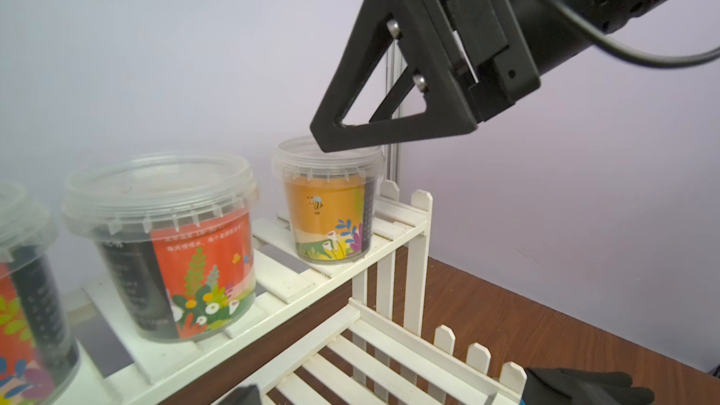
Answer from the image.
Seen from the hand camera, aiming at the lid at pixel 124,199 calls for a shift up.
To line up with the lid at pixel 124,199, the gripper must shift left.
The range from the camera to the lid at pixel 124,199 is 11.6 centimeters.
